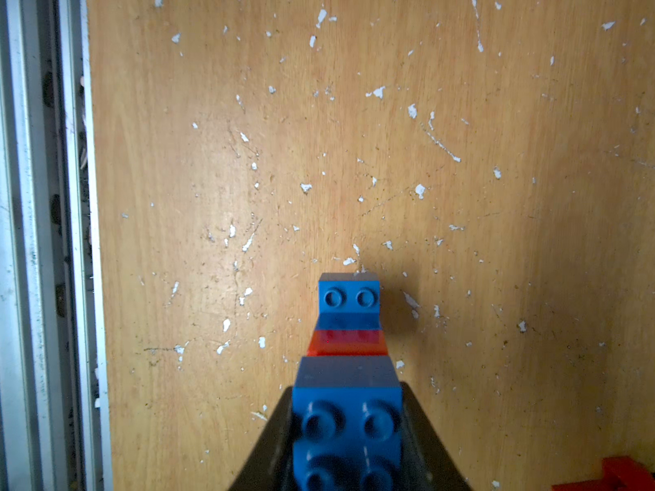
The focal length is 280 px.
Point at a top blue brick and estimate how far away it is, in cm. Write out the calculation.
Location: (347, 292)
Endpoints: (319, 293), (380, 293)
Size in pixels = 380 − 319 = 61 px
Real size ≈ 2.9 cm
Distance = focal length × real size ÷ size in pixels = 280 × 2.9 ÷ 61 = 13.3 cm
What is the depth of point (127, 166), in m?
0.197
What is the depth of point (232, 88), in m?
0.187
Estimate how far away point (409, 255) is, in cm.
19.4
